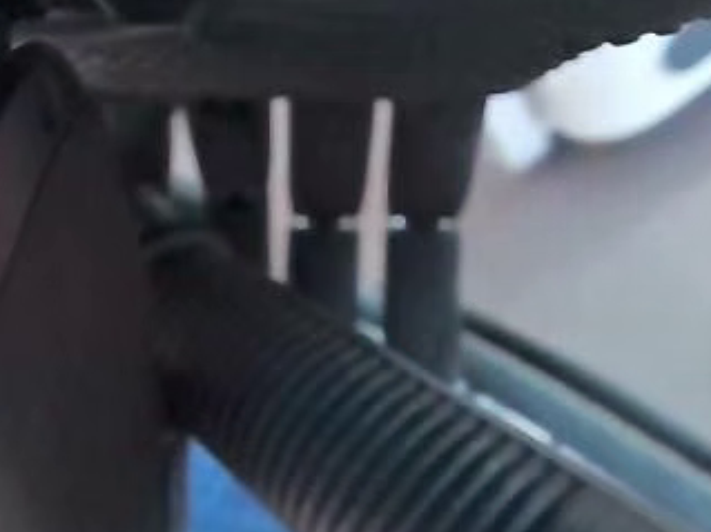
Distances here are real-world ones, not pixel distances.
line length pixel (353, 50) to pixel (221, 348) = 4 cm
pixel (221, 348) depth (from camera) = 8 cm
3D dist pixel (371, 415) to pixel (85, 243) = 4 cm
